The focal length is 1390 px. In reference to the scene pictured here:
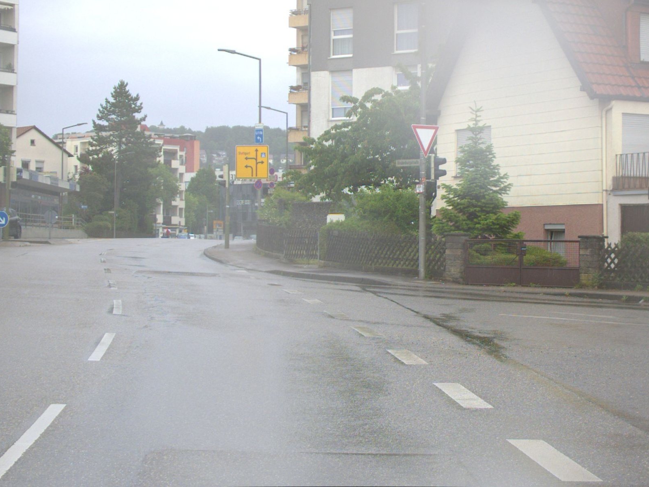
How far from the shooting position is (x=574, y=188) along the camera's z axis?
3383cm

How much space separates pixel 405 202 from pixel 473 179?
8.26ft

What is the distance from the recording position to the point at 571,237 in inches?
1356

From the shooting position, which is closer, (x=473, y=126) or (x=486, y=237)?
(x=486, y=237)

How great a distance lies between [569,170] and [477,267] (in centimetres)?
455

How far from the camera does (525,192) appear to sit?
35629 mm

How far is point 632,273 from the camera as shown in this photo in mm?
28436

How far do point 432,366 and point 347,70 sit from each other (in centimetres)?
5158

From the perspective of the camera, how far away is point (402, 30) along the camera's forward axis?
207ft

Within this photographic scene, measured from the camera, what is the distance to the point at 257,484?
7999 mm

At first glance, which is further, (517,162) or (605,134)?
(517,162)

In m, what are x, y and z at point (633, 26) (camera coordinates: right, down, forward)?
(7.53, -5.24, 33.72)

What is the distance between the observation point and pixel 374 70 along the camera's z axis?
209ft

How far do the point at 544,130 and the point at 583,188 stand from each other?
84.1 inches

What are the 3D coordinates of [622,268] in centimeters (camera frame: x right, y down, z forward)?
(616, 51, 2870)

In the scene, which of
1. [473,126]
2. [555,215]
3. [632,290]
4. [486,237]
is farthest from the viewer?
[473,126]

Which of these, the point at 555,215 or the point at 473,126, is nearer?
the point at 555,215

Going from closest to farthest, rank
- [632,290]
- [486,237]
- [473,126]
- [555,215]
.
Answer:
[632,290] → [486,237] → [555,215] → [473,126]

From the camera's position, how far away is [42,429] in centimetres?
960

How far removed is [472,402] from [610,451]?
2401 millimetres

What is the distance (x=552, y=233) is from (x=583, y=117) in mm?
3031

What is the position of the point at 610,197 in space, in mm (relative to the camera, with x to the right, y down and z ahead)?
(6734, -1078, 32615)

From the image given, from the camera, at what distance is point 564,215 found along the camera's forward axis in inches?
1346
